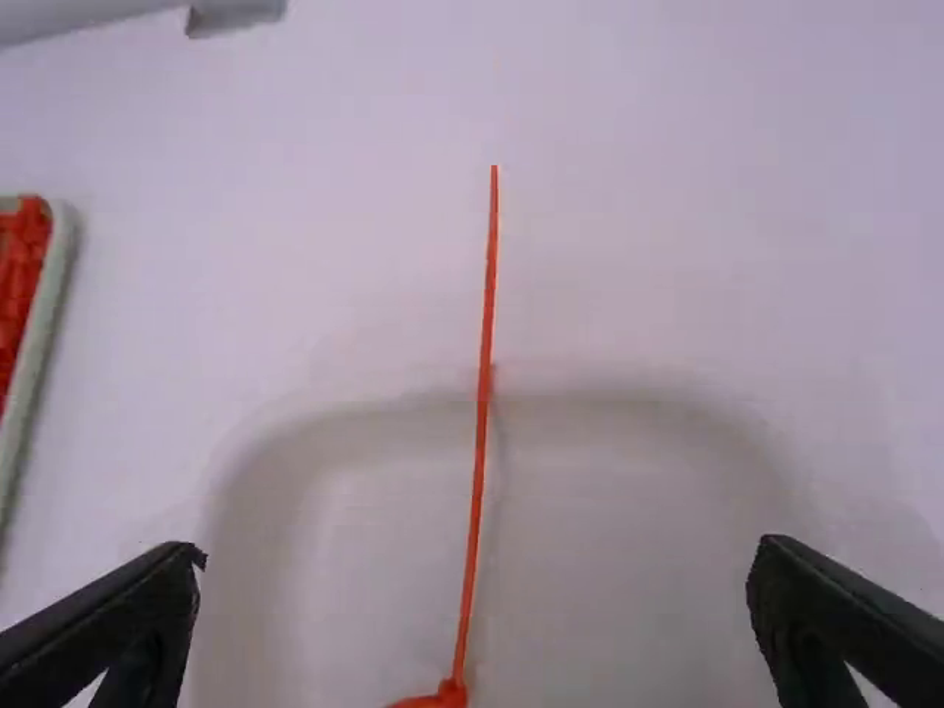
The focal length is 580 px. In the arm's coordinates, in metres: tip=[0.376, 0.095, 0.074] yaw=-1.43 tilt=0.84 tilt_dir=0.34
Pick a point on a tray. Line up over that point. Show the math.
Tray: pixel (42, 332)
Spot straight below the gripper: (551, 575)
Error right in the picture ≈ -0.235 m
Error up in the picture ≈ 0.110 m
Picture right, in the arm's axes = (cos(yaw), sin(yaw)) = (cos(-1.43), sin(-1.43)) = (0.140, -0.990)
Picture up, in the arm's axes = (-sin(yaw), cos(yaw)) = (0.990, 0.140)
Move = error right × picture right + error up × picture up = -0.235 × (0.140, -0.990) + 0.110 × (0.990, 0.140) = (0.076, 0.248) m
Goal = tip + move = (0.376, 0.095) + (0.076, 0.248) = (0.452, 0.343) m
Length of the move = √(0.076² + 0.248²) = 0.259 m
Lined up before the move (within 0.02 m)? 0.259 ≥ 0.02, so no
